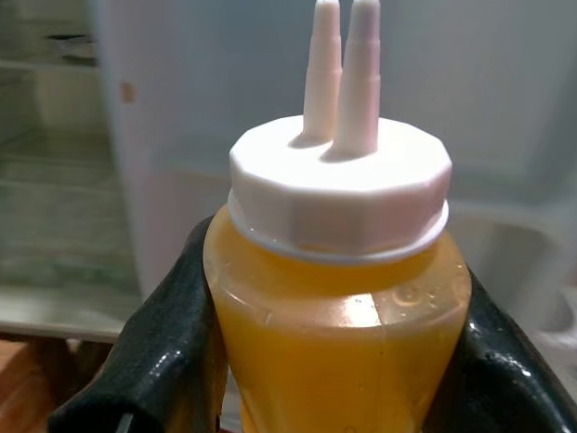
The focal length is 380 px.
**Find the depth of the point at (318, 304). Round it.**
6 cm

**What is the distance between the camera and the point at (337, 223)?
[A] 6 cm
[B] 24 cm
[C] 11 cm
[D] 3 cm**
[A] 6 cm

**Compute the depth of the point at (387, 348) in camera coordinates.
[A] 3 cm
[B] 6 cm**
[B] 6 cm

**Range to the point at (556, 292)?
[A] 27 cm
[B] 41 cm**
[A] 27 cm

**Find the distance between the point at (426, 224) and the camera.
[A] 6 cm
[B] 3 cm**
[A] 6 cm

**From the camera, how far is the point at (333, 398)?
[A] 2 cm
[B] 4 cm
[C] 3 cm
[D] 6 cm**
[D] 6 cm

